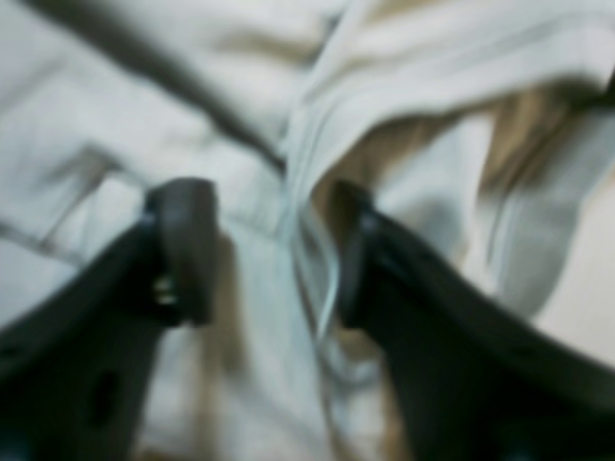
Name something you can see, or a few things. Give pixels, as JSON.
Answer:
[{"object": "t-shirt", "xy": [302, 212]}]

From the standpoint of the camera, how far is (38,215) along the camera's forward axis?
0.12 metres

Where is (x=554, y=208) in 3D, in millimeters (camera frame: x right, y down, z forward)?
(90, -8, 138)

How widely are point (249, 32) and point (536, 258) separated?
132mm

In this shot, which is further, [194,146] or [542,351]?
[194,146]

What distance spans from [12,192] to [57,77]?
47 mm

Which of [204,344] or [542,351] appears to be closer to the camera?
[542,351]

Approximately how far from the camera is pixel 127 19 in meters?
0.12

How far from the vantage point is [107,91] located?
124 millimetres

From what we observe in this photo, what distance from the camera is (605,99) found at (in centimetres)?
14.8

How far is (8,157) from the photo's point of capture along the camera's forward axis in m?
0.12

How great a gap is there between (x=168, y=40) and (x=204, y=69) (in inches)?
0.63

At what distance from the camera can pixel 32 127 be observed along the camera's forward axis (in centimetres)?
12.1

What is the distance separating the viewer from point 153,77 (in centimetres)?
12.5

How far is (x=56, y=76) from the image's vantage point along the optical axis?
12.1 centimetres

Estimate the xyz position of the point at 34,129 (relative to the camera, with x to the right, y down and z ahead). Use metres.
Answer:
(-0.102, -0.038, 0.121)

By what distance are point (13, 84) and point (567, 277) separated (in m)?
0.23
